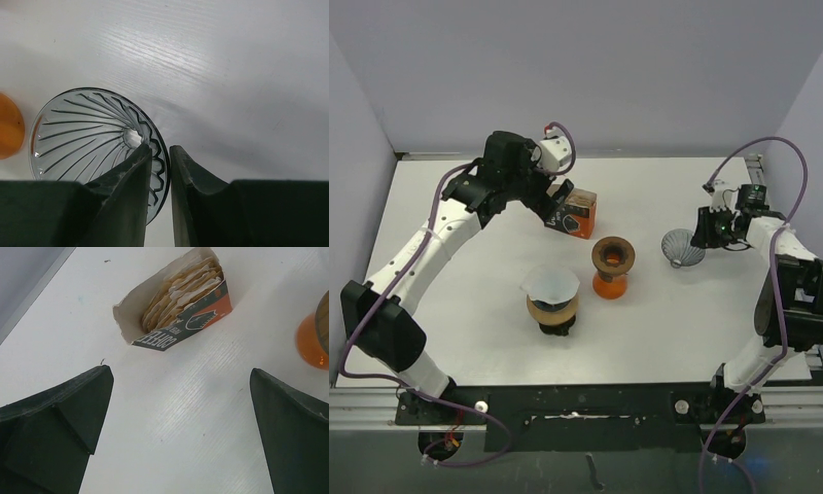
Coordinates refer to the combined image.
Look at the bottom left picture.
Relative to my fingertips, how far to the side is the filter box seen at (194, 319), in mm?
12 to the right
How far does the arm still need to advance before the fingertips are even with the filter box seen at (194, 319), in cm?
15.7
